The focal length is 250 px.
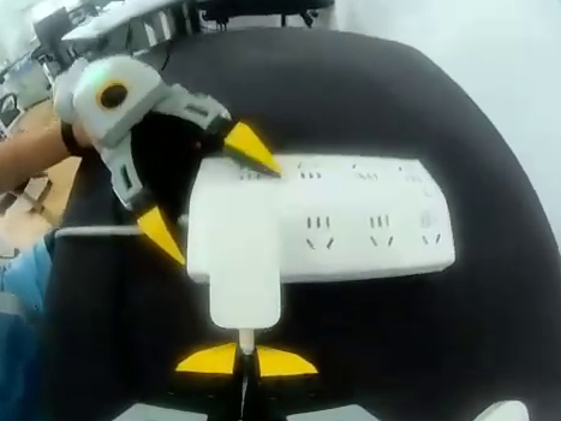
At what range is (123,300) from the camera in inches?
6.27

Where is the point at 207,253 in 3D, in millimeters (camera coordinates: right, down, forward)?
(-47, 27, 155)

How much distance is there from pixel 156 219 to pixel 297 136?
0.546 ft

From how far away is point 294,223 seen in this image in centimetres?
16.6

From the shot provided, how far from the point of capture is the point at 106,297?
0.520 ft

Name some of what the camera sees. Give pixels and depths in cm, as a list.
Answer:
- strip [377, 223]: 16.9 cm
- plug [238, 259]: 10.7 cm

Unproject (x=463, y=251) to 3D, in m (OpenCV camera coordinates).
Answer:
(0.179, 0.035, 0.198)

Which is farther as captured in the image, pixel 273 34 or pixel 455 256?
pixel 273 34

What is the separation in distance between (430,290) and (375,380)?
86 millimetres

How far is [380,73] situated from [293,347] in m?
0.433

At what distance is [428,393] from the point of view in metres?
0.131

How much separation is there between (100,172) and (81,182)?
0.028m

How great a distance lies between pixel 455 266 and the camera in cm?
18.9

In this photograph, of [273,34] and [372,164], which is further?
[273,34]

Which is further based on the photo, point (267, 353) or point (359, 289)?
point (359, 289)

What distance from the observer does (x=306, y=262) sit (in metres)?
0.158

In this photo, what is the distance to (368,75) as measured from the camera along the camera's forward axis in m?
0.366

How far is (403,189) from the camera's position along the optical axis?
18.6 cm
